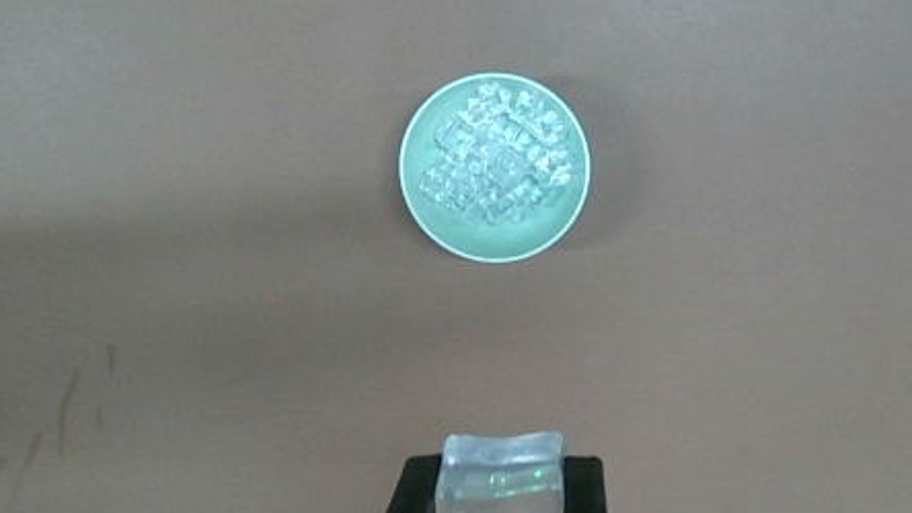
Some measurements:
Input: How far from the camera would you say the bowl is? [centimeters]
Output: approximately 57.7 cm
Input: Not the length, the width: how wide is the bowl? [centimeters]
Output: approximately 13.7 cm
